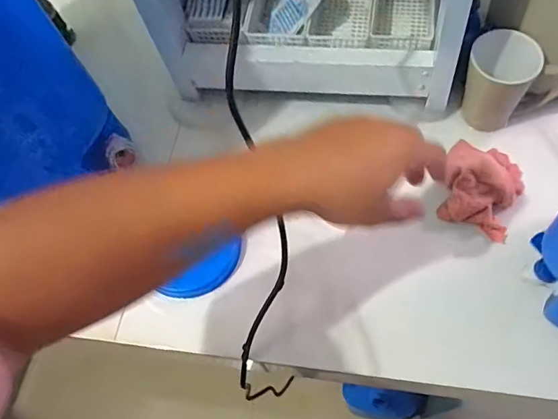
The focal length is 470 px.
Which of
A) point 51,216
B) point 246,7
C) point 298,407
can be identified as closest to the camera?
point 51,216

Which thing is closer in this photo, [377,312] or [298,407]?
[377,312]

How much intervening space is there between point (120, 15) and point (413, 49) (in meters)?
0.455

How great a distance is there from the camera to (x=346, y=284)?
0.526 metres

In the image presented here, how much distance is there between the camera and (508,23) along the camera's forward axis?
1.794 feet

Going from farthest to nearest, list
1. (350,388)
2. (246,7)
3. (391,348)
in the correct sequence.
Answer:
(350,388), (246,7), (391,348)

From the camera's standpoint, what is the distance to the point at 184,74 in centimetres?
62.6

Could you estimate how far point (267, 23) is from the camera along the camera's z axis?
25.34 inches

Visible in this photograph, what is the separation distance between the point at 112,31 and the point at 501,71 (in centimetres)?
56.9

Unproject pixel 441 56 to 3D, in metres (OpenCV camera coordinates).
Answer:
(0.185, -0.171, 0.526)

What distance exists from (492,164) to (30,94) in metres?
0.479

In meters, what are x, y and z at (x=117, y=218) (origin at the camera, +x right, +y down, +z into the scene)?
(-0.092, 0.006, 0.286)

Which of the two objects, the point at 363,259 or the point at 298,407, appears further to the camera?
the point at 298,407

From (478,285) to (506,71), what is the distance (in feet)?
0.868

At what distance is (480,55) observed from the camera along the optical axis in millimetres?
584

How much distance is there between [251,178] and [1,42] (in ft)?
0.869

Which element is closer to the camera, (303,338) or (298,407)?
(303,338)

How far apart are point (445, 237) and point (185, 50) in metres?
0.389

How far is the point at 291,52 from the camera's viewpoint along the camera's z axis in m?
0.581

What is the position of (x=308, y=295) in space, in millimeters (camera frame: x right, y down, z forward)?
(35, 99, 524)

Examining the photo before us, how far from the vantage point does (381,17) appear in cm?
61.8

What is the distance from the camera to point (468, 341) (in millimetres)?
502

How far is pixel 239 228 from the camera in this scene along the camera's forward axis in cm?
32.0
